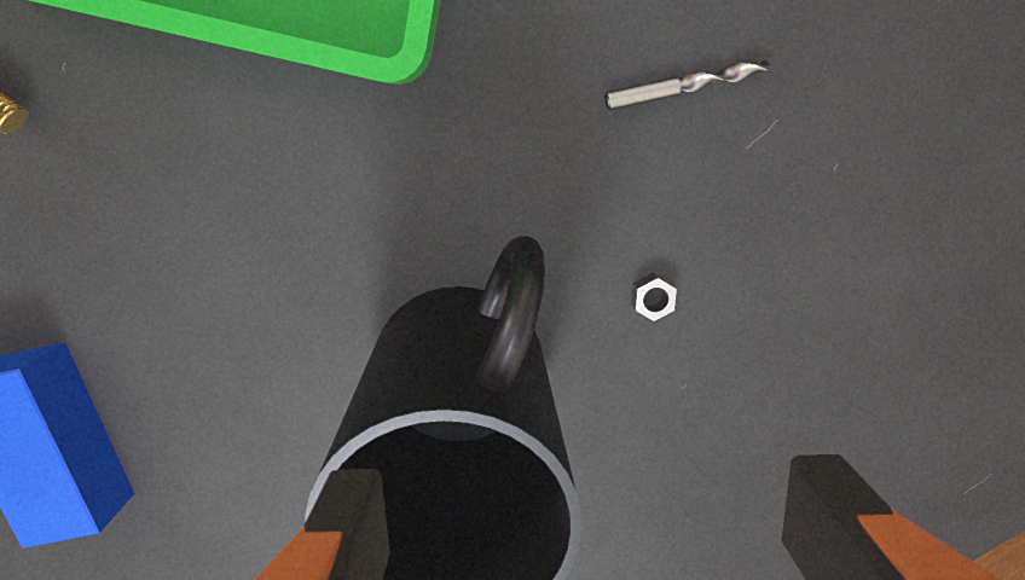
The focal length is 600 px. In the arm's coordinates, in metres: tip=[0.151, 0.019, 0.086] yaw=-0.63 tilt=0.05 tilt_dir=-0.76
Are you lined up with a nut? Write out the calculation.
Nut: at (656, 308)
Going straight down, the gripper lands at: (522, 261)
Error right in the image ≈ 0.055 m
Error up in the image ≈ -0.022 m
Image right, in the arm's axes = (cos(yaw), sin(yaw)) = (cos(-0.63), sin(-0.63)) = (0.808, -0.589)
Image up, in the arm's axes = (-sin(yaw), cos(yaw)) = (0.589, 0.808)
Move = error right × image right + error up × image up = 0.055 × (0.808, -0.589) + (-0.022) × (0.589, 0.808) = (0.031, -0.050) m
New position = tip + move = (0.151, 0.019) + (0.031, -0.050) = (0.182, -0.031) m
Distance to move = √(0.031² + (-0.050)²) = 0.059 m
Lined up (within 0.02 m)? 0.059 ≥ 0.02, so no
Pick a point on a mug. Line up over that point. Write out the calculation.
Mug: at (463, 470)
Going straight down, the gripper lands at: (522, 261)
Error right in the image ≈ -0.028 m
Error up in the image ≈ -0.079 m
Image right, in the arm's axes = (cos(yaw), sin(yaw)) = (cos(-0.63), sin(-0.63)) = (0.808, -0.589)
Image up, in the arm's axes = (-sin(yaw), cos(yaw)) = (0.589, 0.808)
Move = error right × image right + error up × image up = -0.028 × (0.808, -0.589) + (-0.079) × (0.589, 0.808) = (-0.069, -0.047) m
New position = tip + move = (0.151, 0.019) + (-0.069, -0.047) = (0.082, -0.028) m
Distance to move = √((-0.069)² + (-0.047)²) = 0.083 m
Already lined up (within 0.02 m)? 0.083 ≥ 0.02, so no
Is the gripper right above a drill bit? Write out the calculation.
Drill bit: at (681, 85)
Going straight down, the gripper lands at: (522, 261)
Error right in the image ≈ 0.061 m
Error up in the image ≈ 0.066 m
Image right, in the arm's axes = (cos(yaw), sin(yaw)) = (cos(-0.63), sin(-0.63)) = (0.808, -0.589)
Image up, in the arm's axes = (-sin(yaw), cos(yaw)) = (0.589, 0.808)
Move = error right × image right + error up × image up = 0.061 × (0.808, -0.589) + 0.066 × (0.589, 0.808) = (0.088, 0.017) m
New position = tip + move = (0.151, 0.019) + (0.088, 0.017) = (0.239, 0.036) m
Distance to move = √(0.088² + 0.017²) = 0.090 m
Lined up (within 0.02 m)? 0.090 ≥ 0.02, so no
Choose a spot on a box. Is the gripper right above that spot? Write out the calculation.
Box: at (54, 451)
Going straight down, the gripper lands at: (522, 261)
Error right in the image ≈ -0.184 m
Error up in the image ≈ -0.060 m
Image right, in the arm's axes = (cos(yaw), sin(yaw)) = (cos(-0.63), sin(-0.63)) = (0.808, -0.589)
Image up, in the arm's axes = (-sin(yaw), cos(yaw)) = (0.589, 0.808)
Move = error right × image right + error up × image up = -0.184 × (0.808, -0.589) + (-0.060) × (0.589, 0.808) = (-0.184, 0.060) m
New position = tip + move = (0.151, 0.019) + (-0.184, 0.060) = (-0.033, 0.079) m
Distance to move = √((-0.184)² + 0.060²) = 0.194 m
Lined up (within 0.02 m)? 0.194 ≥ 0.02, so no
